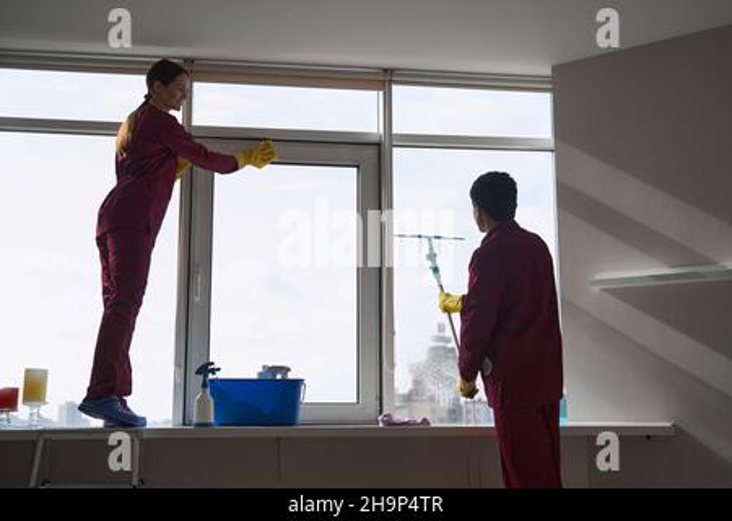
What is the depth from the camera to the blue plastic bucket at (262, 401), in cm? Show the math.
Opposite edges: (212, 401), (302, 401)
True size parallel to the image plane ≈ 35.3 cm
Size in the image = 302 - 212 = 90 px
Focal length ≈ 860 px
Distance = focal length · true size / size in the image = 860 · 35.3 / 90 = 337.3 cm
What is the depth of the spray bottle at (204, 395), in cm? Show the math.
Opposite edges: (209, 360), (200, 426)
True size parallel to the image plane ≈ 26.2 cm
Size in the image = √((209 - 200)² + (426 - 360)²) = 67 px
Distance = focal length · true size / size in the image = 860 · 26.2 / 67 = 336.3 cm
